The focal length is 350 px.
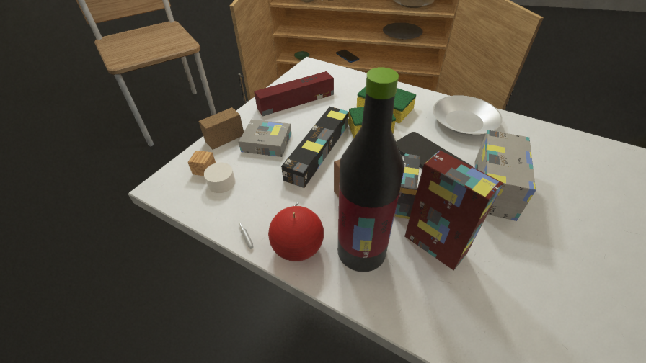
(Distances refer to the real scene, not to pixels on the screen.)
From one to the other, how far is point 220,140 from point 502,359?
1.979 ft

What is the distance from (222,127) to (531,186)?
1.841 ft

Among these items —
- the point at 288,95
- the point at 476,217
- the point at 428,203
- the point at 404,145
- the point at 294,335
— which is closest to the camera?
the point at 476,217

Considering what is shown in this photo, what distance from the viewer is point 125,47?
1748 mm

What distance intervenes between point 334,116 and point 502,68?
102.1 centimetres

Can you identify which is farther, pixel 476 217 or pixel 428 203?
pixel 428 203

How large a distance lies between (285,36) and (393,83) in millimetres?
1668

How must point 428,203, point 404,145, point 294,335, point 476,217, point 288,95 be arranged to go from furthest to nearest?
point 294,335, point 288,95, point 404,145, point 428,203, point 476,217

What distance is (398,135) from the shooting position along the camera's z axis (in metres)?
0.744

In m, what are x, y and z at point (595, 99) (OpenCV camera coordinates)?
(1.703, -0.517, 2.179)

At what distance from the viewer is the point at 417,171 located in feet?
1.846

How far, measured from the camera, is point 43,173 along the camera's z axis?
1782 millimetres

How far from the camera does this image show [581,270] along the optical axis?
51.6 centimetres

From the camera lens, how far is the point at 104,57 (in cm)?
167.5

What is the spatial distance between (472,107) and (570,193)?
10.82 inches

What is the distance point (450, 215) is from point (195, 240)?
1.263 metres

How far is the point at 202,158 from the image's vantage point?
0.649 meters

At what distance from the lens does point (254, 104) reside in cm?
83.4

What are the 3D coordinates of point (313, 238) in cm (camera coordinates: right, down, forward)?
(-1.4, 8.0, 49.2)

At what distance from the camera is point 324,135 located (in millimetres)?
684

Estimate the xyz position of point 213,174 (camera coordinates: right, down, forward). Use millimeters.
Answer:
(-197, -12, 627)

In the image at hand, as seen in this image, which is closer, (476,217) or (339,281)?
(476,217)

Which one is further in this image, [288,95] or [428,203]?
[288,95]
